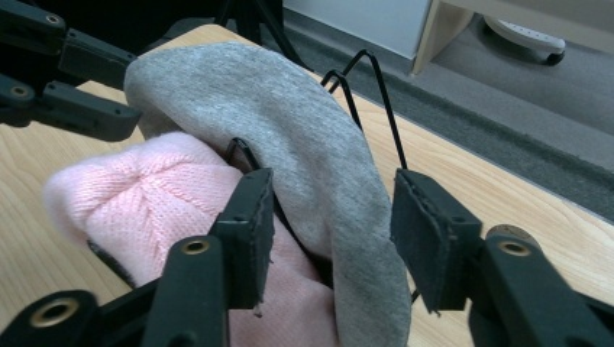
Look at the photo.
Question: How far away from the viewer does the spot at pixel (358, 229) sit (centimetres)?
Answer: Roughly 11.1cm from the viewpoint.

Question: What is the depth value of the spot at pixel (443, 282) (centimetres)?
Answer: Roughly 7.1cm from the viewpoint.

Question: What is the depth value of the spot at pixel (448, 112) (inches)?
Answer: Looks like 49.0in.

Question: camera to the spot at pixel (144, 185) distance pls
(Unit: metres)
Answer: The spot at pixel (144, 185) sits about 0.101m away.

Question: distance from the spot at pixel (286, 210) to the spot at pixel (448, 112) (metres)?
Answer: Around 1.273m, point to point.

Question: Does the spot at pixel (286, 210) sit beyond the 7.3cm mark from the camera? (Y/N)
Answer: Y

